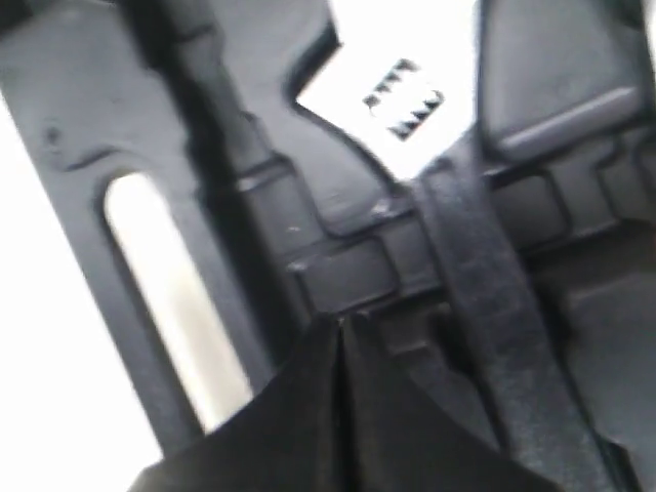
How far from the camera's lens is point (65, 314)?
0.193m

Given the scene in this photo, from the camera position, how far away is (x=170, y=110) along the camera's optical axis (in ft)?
0.452

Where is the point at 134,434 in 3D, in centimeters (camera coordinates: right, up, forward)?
(-7.2, -7.8, 19.1)

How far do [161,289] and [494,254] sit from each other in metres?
0.107

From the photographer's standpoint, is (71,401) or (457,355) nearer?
(457,355)

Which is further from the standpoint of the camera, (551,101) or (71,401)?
(71,401)

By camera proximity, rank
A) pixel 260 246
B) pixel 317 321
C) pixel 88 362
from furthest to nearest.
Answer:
pixel 88 362
pixel 260 246
pixel 317 321

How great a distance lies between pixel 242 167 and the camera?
0.148 m

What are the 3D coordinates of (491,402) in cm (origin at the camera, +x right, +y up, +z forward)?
(4.2, -4.5, 13.0)

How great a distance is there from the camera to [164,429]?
15.5 centimetres

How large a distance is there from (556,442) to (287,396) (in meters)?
0.084

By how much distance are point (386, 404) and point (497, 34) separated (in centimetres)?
8.6

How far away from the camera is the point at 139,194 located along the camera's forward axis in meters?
0.166

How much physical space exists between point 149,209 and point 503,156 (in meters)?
0.114

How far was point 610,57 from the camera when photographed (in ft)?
0.369

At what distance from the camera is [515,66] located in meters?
0.117

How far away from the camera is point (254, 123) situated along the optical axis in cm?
14.0

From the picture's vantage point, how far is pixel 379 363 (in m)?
0.091

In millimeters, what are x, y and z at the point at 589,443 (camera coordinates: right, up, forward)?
(64, -53, 125)

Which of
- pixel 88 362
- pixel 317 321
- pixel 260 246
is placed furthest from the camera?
pixel 88 362

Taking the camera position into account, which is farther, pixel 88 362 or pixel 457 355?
pixel 88 362

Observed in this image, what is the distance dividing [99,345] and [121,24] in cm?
11.6
